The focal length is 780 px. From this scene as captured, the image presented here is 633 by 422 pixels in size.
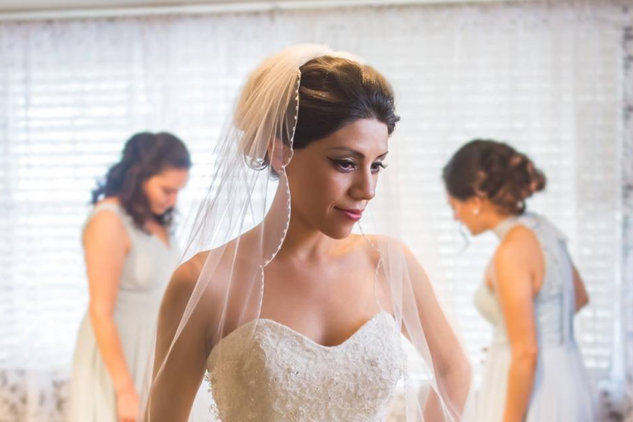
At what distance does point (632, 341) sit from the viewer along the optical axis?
156 inches

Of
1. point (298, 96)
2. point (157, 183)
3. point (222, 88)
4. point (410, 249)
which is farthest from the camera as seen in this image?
point (222, 88)

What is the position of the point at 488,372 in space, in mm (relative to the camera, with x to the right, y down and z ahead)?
(712, 669, 3211)

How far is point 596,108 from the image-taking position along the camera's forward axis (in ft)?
13.2

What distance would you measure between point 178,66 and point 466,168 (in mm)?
1817

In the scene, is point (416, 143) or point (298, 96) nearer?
point (298, 96)

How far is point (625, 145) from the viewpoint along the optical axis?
13.1 feet

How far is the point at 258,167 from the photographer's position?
1614 millimetres

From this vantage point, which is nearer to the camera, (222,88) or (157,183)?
(157,183)

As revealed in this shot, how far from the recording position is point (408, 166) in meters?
4.03

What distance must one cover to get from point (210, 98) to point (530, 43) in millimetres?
1731

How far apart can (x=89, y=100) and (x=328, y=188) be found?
3.21m

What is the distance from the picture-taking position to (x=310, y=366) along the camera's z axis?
5.14ft

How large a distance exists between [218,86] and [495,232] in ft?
5.98

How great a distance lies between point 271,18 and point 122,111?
0.98 meters

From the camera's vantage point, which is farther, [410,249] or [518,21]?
[518,21]

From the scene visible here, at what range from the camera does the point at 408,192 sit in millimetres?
3210

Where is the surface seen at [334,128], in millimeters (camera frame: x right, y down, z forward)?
(35, -158, 1487)

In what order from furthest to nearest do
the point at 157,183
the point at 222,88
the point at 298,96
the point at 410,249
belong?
the point at 222,88 → the point at 157,183 → the point at 410,249 → the point at 298,96

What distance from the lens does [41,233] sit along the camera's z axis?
4389mm

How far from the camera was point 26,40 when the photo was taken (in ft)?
14.5

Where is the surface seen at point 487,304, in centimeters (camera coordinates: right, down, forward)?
(71, 39, 322)

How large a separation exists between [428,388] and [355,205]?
0.50 m
